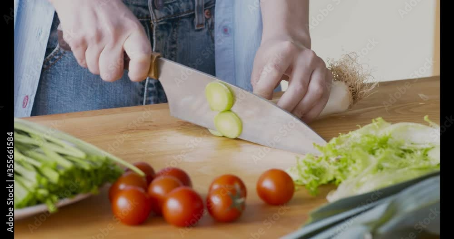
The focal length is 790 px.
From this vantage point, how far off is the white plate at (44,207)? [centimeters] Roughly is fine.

65

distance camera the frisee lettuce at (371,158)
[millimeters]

708

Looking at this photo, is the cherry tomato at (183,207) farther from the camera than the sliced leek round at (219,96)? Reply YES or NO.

NO

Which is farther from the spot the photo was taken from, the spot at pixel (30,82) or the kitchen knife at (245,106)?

spot at pixel (30,82)

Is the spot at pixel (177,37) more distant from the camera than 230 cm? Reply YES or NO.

NO

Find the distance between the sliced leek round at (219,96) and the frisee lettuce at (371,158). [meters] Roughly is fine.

0.24

